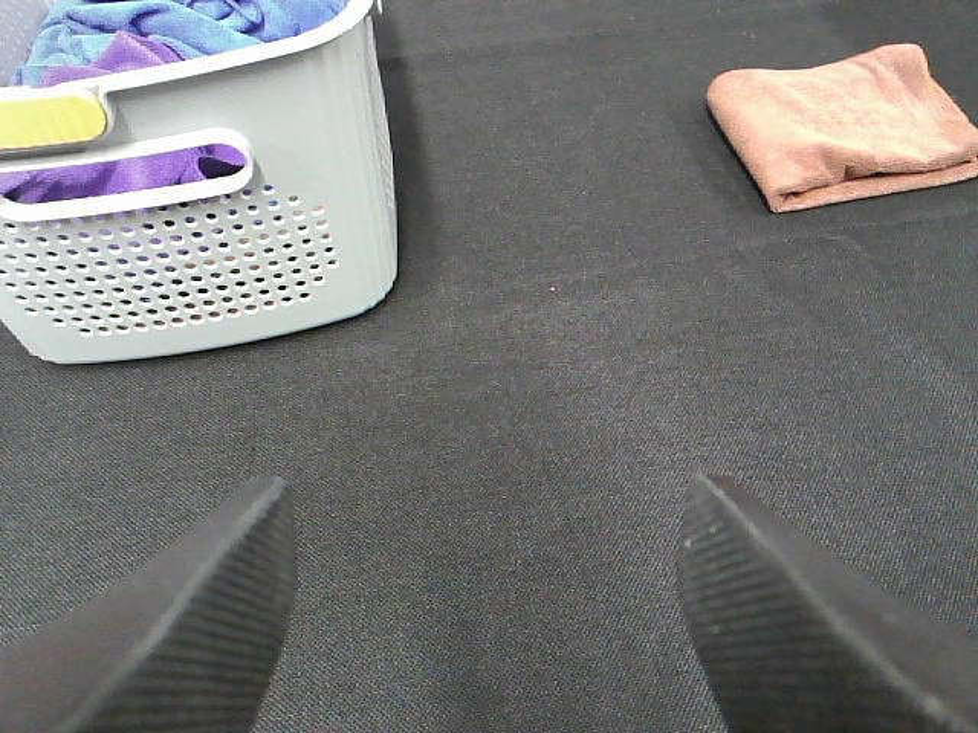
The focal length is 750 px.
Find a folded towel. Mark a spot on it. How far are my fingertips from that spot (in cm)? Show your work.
Where the fingertips would meet: at (485, 531), depth ≈ 12.1 cm
Folded towel: at (848, 125), depth ≈ 54.8 cm
Ahead = object depth - fingertip depth = 54.8 - 12.1 = 42.7 cm
Right of the fingertips ≈ 26.1 cm
Down from the fingertips ≈ -18.1 cm
Straight-line distance = sqrt(ahead^2 + right^2 + down^2) = sqrt(42.7^2 + 26.1^2 + (-18.1)^2) = 53.2 cm
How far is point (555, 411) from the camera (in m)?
0.427
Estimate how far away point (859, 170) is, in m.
0.529
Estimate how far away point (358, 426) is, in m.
0.426
